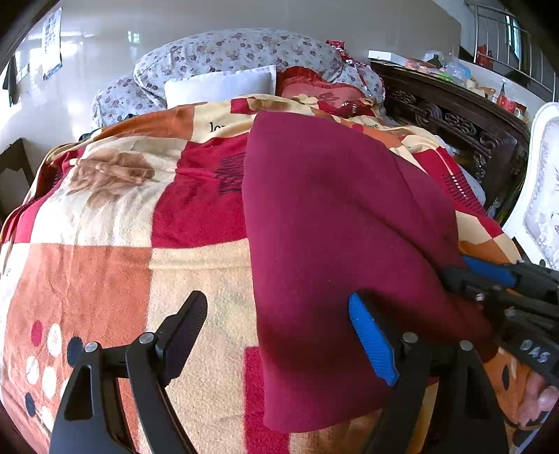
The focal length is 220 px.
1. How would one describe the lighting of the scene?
Bright and fairly even
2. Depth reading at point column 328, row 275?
~11.5cm
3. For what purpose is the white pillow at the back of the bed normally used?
It is normally used to support the head while resting or sleeping.
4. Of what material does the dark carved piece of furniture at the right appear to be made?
Dark wood
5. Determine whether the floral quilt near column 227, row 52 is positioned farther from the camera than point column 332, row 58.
No
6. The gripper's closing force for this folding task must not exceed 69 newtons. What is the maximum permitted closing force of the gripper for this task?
The maximum permitted closing force is 69 newtons.
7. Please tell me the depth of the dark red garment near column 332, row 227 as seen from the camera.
~12.6cm
